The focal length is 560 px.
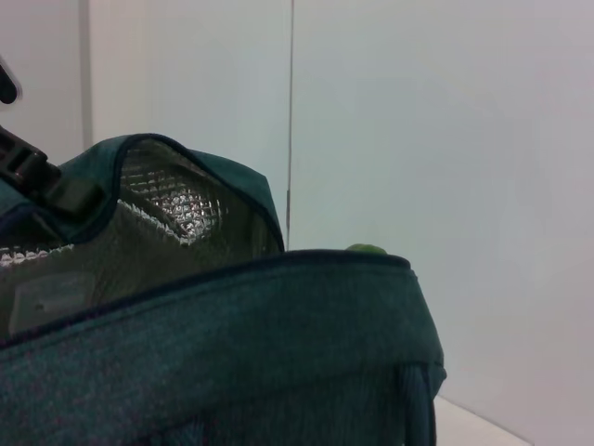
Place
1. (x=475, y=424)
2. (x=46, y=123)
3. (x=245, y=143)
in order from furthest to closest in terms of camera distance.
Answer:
(x=46, y=123) > (x=245, y=143) > (x=475, y=424)

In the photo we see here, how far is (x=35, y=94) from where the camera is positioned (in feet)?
4.004

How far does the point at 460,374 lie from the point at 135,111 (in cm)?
67.6

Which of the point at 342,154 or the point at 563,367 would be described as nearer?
the point at 563,367

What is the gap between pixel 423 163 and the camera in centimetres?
44.9

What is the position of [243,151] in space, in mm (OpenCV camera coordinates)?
(-69, -85, 652)

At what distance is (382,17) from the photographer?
0.461 meters

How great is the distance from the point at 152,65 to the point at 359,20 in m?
0.448

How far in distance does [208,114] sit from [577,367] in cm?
50.5

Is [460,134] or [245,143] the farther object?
[245,143]

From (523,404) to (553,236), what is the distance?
13.3 cm

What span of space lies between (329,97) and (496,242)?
0.208 metres

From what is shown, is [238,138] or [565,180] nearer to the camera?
[565,180]

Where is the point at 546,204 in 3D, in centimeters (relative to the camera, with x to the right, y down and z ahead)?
(16.1, -1.3, 37.7)

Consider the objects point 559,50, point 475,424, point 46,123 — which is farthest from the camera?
point 46,123

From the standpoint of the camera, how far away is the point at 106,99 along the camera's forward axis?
101.8 cm

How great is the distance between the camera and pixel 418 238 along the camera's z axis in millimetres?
466

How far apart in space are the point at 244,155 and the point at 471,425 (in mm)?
372

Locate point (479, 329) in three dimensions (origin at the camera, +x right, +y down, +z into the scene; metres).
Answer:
(0.136, 0.081, 0.436)

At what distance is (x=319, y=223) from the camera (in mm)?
561

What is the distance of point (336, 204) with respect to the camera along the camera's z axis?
1.765 feet

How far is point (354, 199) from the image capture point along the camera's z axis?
20.37 inches

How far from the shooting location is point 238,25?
63.2cm
